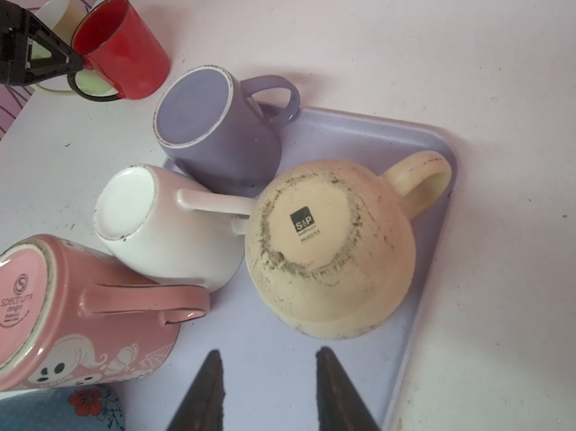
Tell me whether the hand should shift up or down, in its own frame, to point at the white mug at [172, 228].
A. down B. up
A.
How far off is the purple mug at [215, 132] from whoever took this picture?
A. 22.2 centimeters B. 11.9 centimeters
A.
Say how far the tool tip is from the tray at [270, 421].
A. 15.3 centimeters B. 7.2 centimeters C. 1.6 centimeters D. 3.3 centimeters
A.
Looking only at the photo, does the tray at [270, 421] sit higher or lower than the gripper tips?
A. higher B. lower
B.
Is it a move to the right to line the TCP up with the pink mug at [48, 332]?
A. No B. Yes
A.
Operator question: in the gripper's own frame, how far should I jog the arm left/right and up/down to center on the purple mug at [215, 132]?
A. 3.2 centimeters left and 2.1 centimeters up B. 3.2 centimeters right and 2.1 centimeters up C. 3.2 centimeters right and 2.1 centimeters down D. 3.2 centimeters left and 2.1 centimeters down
A.
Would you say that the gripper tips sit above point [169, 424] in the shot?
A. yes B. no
A.
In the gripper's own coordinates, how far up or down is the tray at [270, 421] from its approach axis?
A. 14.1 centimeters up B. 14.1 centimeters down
B.
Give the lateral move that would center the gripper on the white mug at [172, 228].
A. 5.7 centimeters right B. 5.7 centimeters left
B.
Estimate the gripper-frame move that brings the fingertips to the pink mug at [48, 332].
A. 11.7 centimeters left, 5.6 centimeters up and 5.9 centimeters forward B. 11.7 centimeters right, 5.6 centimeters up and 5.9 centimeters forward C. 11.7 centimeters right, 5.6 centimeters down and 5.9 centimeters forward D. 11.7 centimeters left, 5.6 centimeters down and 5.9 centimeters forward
D.
